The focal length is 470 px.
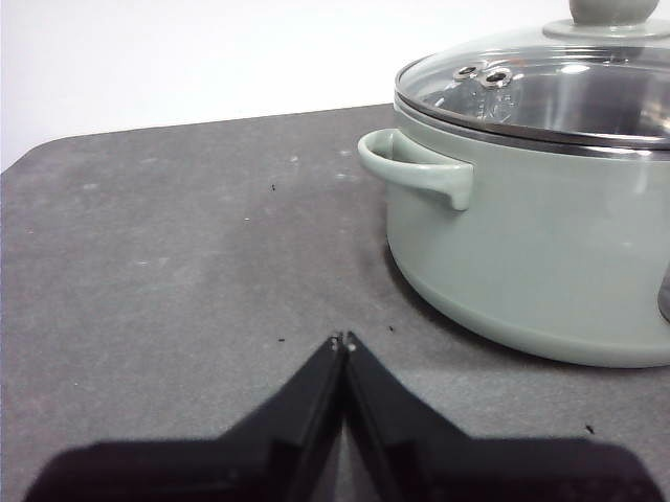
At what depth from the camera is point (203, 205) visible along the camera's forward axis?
485 millimetres

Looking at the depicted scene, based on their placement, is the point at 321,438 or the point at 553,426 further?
the point at 553,426

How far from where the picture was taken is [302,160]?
576 mm

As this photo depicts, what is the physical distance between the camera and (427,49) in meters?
0.750

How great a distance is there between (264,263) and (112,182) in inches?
10.90

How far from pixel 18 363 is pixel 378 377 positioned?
0.984 ft

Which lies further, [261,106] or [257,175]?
[261,106]

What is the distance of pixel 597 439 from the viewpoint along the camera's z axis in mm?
235

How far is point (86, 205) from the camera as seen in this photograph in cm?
50.3

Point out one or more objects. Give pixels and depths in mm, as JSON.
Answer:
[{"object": "steamer", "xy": [523, 252], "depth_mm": 233}]

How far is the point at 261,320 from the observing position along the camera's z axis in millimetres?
327

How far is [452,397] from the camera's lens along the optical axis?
0.859 feet

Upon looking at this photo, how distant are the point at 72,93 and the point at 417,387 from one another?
680mm

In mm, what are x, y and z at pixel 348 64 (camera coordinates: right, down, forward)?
(8, -292, 742)

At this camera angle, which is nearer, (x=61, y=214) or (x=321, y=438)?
(x=321, y=438)

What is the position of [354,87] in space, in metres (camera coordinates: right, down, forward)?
(0.019, -0.264, 0.764)

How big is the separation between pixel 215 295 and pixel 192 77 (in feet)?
1.572

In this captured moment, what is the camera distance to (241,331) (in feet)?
1.045
